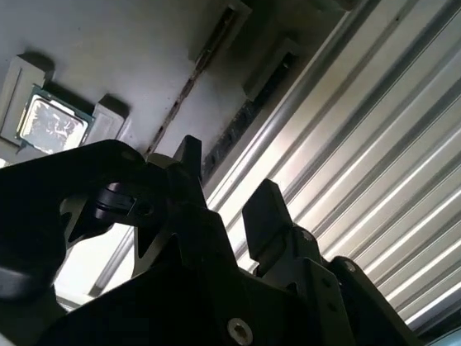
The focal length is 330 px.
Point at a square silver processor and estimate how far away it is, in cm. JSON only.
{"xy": [50, 127], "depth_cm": 18.7}
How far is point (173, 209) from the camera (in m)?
0.096
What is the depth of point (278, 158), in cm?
21.8
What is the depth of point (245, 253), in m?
0.257
